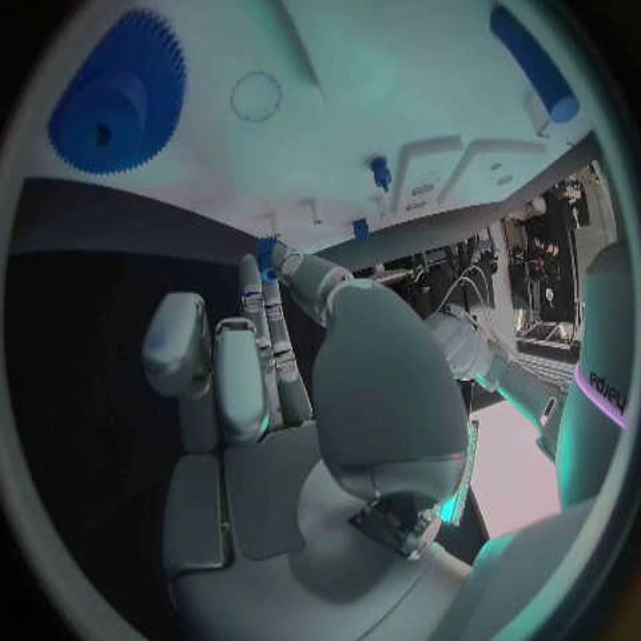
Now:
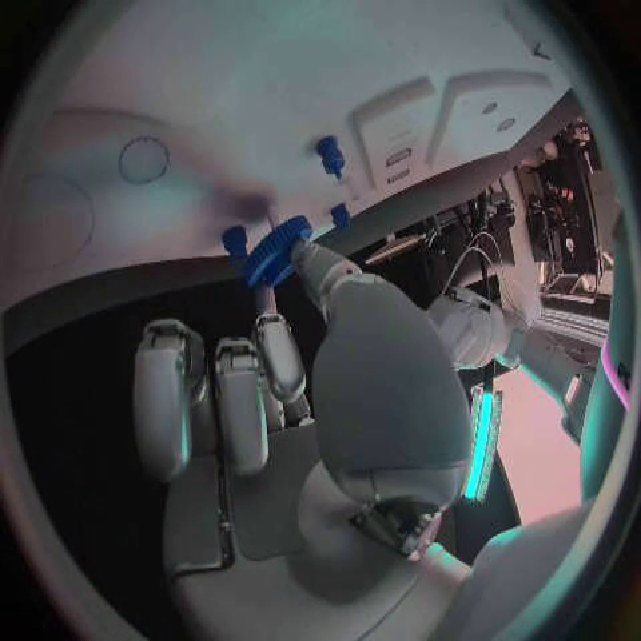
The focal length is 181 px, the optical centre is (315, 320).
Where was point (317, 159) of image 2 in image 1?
[369, 173]
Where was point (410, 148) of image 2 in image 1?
[432, 185]
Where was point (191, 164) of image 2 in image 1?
[285, 132]
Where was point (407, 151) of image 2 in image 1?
[429, 187]
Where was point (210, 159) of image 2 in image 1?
[300, 136]
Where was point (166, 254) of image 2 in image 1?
[210, 211]
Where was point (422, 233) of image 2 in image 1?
[410, 268]
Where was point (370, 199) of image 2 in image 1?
[390, 220]
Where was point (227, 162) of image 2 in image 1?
[310, 146]
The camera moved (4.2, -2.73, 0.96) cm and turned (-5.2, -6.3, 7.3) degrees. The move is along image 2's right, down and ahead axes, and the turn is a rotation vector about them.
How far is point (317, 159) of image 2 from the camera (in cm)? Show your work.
Same point in image 1: (369, 173)
Lens distortion: too large to triangulate
Depth ≈ 10.8 cm
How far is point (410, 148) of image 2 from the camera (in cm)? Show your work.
Same point in image 1: (432, 185)
Lens distortion: too large to triangulate
Depth ≈ 11.1 cm
